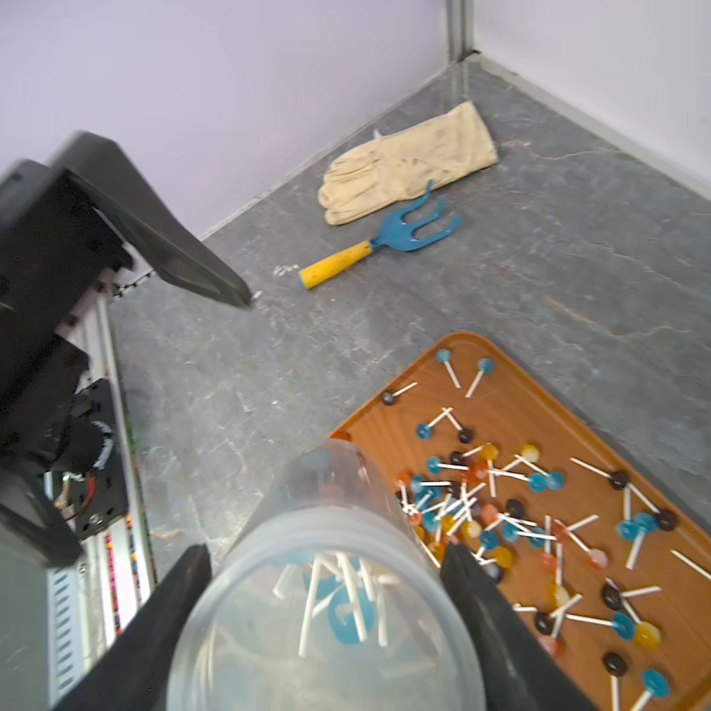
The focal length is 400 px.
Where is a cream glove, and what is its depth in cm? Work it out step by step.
Location: (382, 173)
Edge pixels: (319, 195), (487, 132)
Apparent span = √((487 − 319)² + (195 − 132)²) = 179 px
Physical span ≈ 24.5 cm
Depth = focal length × physical span ÷ apparent span = 400 × 24.5 ÷ 179 = 54.7 cm
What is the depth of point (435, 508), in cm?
36.7
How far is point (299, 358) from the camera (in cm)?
49.9
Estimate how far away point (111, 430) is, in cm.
53.6
